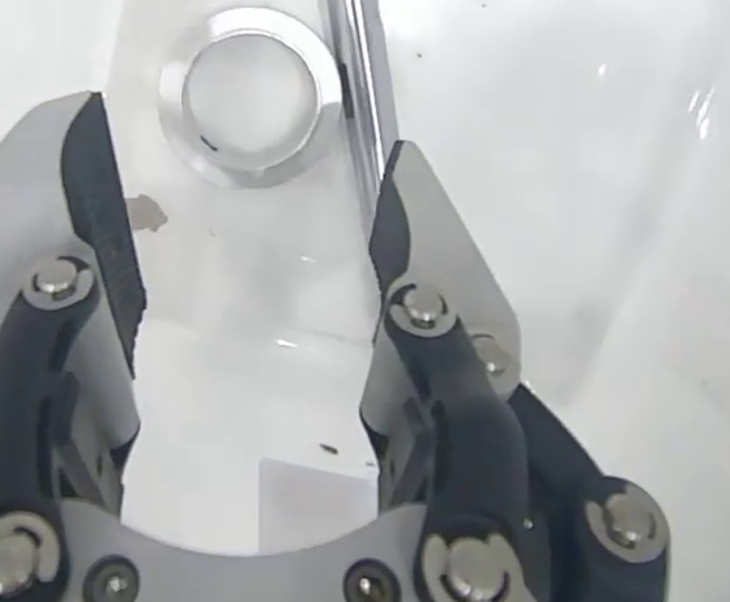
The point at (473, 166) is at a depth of one hundred ninety-four millimetres.
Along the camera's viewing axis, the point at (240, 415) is two hundred fourteen millimetres out.
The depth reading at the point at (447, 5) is one hundred seventy-one millimetres.
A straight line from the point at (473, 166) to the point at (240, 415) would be one hundred eight millimetres long.
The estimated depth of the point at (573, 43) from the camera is one hundred eighty-two millimetres.
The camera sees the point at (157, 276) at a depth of one hundred eighty-nine millimetres.
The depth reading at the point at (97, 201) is one hundred three millimetres.
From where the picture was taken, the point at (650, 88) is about one hundred ninety-two millimetres away.
